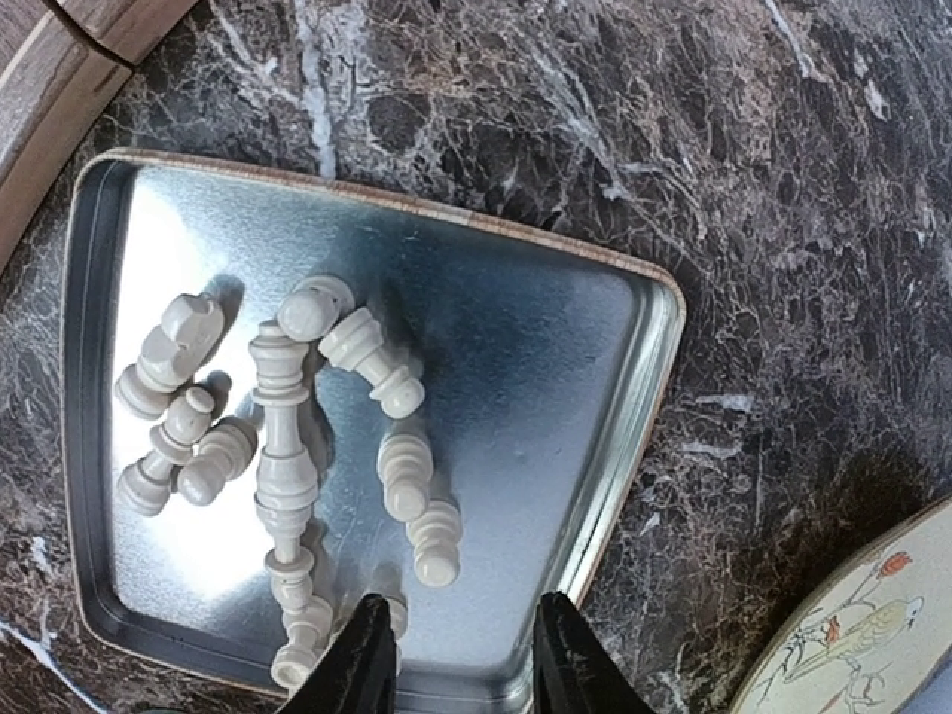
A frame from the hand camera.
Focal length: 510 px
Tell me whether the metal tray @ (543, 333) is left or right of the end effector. I'd say right.
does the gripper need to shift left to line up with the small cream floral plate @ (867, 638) No
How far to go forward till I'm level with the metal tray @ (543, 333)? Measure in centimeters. Approx. 6.5cm.
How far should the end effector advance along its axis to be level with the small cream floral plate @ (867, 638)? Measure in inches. 1.5in along the approach axis.
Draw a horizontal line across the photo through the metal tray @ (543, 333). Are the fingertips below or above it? In the photo, the fingertips are below the metal tray @ (543, 333).
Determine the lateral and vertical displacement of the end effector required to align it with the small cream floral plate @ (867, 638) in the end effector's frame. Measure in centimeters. Move 21.1cm to the right and 12.2cm down.
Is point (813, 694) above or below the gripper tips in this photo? In the photo, point (813, 694) is below the gripper tips.
